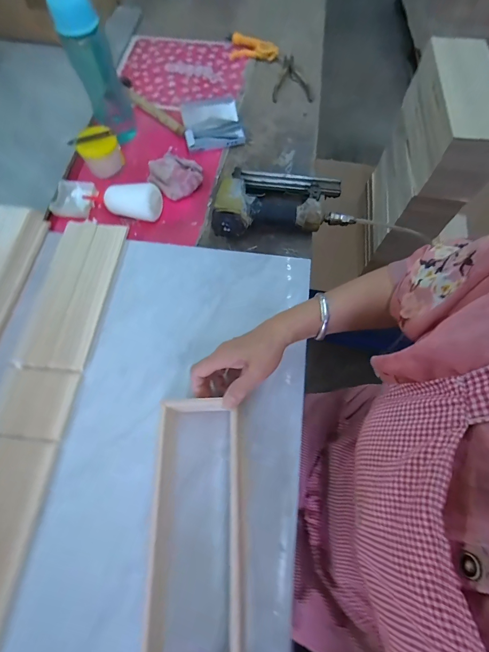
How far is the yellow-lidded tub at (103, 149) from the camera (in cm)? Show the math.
Opposite edges: (84, 128), (117, 173)
True size ≈ 11.4 cm
Size in pixels = √((117 - 84)² + (173 - 128)²) = 56 px
Focal length ≈ 300 px
Distance from the camera = focal length · true size / size in pixels = 300 · 11.4 / 56 = 61.1 cm
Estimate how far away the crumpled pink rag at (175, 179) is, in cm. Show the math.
Opposite edges: (148, 176), (203, 176)
True size ≈ 11.2 cm
Size in pixels = 203 - 148 = 55 px
Distance from the camera = focal length · true size / size in pixels = 300 · 11.2 / 55 = 61.1 cm
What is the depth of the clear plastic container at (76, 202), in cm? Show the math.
Opposite edges: (49, 204), (94, 204)
True size ≈ 9.0 cm
Size in pixels = 94 - 49 = 45 px
Distance from the camera = focal length · true size / size in pixels = 300 · 9.0 / 45 = 60.0 cm
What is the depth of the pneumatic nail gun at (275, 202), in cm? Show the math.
Opposite edges: (212, 205), (341, 193)
True size ≈ 24.0 cm
Size in pixels = √((341 - 212)² + (205 - 193)²) = 130 px
Distance from the camera = focal length · true size / size in pixels = 300 · 24.0 / 130 = 55.4 cm
